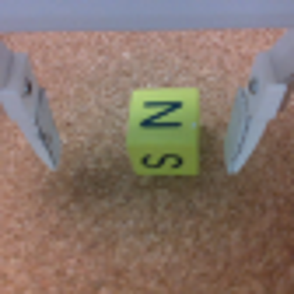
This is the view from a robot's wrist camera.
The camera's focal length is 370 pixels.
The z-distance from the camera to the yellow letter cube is 175 mm.
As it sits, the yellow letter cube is 34 mm tall.
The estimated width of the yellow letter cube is 34 mm.
